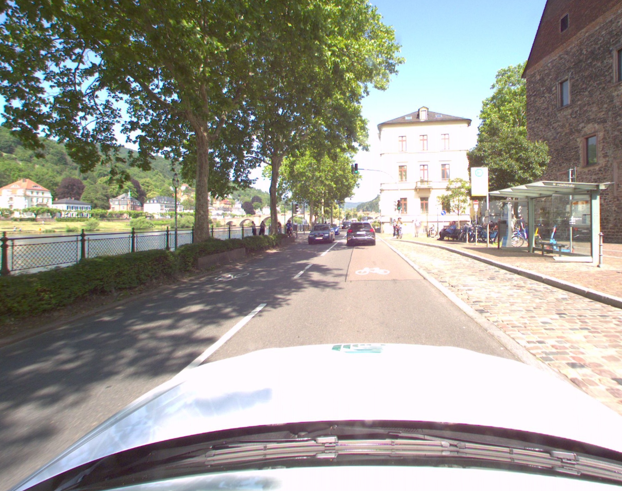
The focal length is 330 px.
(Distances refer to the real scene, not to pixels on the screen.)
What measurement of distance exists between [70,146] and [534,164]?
20.7 meters

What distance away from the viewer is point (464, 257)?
38.7 feet

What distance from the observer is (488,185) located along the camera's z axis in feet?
52.5

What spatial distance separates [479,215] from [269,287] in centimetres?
6421

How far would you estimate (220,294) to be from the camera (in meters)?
7.86

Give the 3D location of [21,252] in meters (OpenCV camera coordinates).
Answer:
(-8.15, 0.14, 10.76)

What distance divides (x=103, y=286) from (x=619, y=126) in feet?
84.9

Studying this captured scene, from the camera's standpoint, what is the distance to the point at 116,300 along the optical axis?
26.6ft

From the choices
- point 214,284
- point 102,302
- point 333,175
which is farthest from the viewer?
point 333,175

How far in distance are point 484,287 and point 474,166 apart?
487 inches

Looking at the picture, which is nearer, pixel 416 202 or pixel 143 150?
pixel 143 150

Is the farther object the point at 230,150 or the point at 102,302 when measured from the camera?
the point at 230,150

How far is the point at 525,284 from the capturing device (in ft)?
22.5

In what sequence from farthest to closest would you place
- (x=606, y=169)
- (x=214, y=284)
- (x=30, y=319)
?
(x=606, y=169) > (x=214, y=284) > (x=30, y=319)

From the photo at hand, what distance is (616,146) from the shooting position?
1736cm

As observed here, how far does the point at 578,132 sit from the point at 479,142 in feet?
36.3

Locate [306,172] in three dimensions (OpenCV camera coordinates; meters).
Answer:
(-0.35, -9.82, 44.58)

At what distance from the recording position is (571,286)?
19.5ft

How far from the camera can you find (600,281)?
6.05 m

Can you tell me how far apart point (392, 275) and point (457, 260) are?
3657mm

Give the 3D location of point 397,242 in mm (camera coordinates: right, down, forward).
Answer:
(5535, -153, 20375)

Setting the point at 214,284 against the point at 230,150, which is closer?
the point at 214,284

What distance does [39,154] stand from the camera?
46.0 feet
